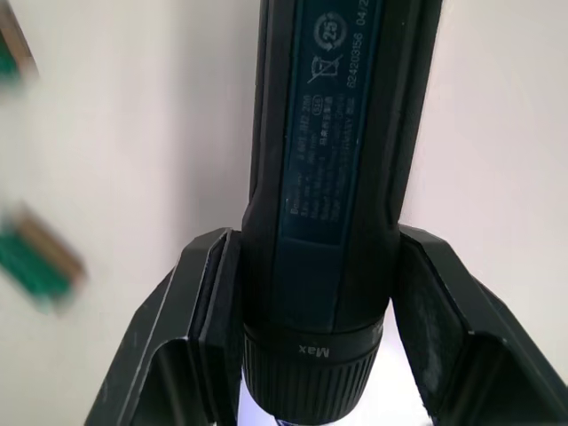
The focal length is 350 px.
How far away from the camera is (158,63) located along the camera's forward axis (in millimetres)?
144

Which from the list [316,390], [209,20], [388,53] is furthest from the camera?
[209,20]

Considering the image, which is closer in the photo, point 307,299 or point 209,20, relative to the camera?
point 307,299

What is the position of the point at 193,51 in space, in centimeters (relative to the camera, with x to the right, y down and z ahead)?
(-3.7, -6.4, 14.0)

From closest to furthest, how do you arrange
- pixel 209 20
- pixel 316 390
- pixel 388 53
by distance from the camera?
pixel 388 53
pixel 316 390
pixel 209 20

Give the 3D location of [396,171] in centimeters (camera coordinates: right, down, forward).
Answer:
(2.2, -0.8, 7.0)

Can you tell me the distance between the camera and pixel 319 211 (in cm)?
6.9

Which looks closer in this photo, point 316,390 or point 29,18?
point 316,390

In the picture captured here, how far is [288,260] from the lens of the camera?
7.3cm

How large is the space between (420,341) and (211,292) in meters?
0.04

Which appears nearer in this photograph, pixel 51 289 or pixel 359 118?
pixel 359 118

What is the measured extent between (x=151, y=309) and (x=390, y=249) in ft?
0.16

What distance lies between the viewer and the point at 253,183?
0.08 metres

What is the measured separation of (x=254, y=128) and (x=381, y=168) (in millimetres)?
27

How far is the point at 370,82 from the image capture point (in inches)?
2.46

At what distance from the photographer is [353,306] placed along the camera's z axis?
7.7 centimetres

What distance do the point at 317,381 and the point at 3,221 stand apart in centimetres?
17.7

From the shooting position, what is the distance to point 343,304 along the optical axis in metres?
0.08

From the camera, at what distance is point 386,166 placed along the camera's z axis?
0.07 m

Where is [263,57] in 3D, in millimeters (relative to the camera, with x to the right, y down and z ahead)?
(-4, -30, 68)

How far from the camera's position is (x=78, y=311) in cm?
16.6

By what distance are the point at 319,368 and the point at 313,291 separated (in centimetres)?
2.1
